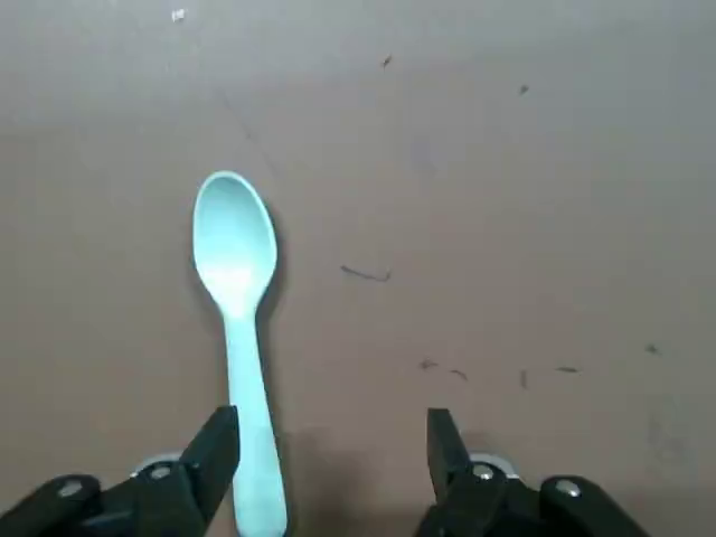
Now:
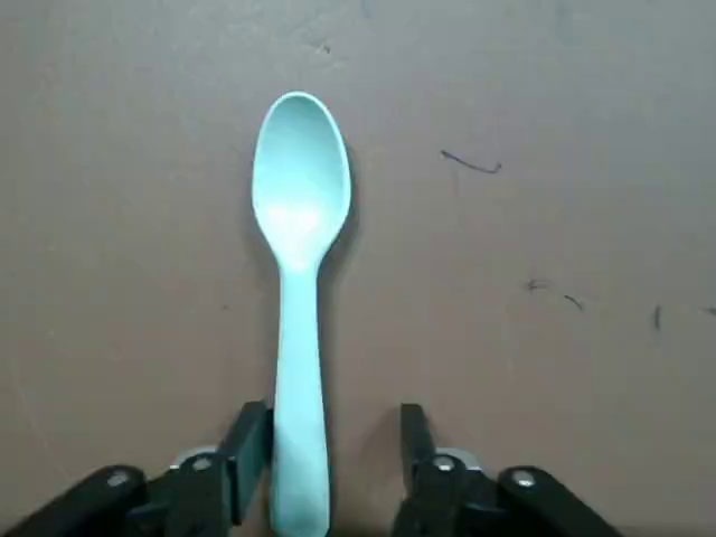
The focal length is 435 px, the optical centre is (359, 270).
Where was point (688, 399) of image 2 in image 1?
[553, 438]
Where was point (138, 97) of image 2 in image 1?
[85, 243]
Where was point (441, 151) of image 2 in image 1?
[341, 267]
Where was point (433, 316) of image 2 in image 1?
[350, 396]
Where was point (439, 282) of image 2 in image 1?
[352, 369]
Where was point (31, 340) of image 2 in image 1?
[14, 454]
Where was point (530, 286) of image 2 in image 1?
[424, 365]
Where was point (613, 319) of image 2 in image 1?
[490, 383]
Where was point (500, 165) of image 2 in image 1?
[389, 275]
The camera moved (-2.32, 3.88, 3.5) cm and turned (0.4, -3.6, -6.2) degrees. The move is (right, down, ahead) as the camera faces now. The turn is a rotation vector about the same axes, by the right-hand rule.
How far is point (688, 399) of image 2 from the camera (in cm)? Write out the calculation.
Match in image 1: (553, 438)
Lens distortion: small
Corrected for the turn = (553, 438) rotated by (-0.4, 3.6, 6.2) degrees = (567, 469)
Shift in x = 567 - 688 = -121 px
Pixels from centre = 567 - 359 = 208 px
Depth = (focal length × move right - pixels from centre × move ahead) / shift = (435 × (-2.32) - 208 × 3.5) / (-121) = (-1009.2 - 728) / (-121) = -1737.2 / (-121) = 14.4 cm
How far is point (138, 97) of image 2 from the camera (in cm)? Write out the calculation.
Match in image 1: (85, 243)
Lens distortion: small
Corrected for the turn = (85, 243) rotated by (-0.4, 3.6, 6.2) degrees = (126, 220)
Shift in y = 220 - 97 = 123 px
Pixels from centre = 220 - 270 = -50 px
Depth = (focal length × move down - pixels from centre × move ahead) / shift = (435 × 3.88 - (-50) × 3.5) / 123 = (1687.8 - (-175)) / 123 = 1862.8 / 123 = 15.1 cm
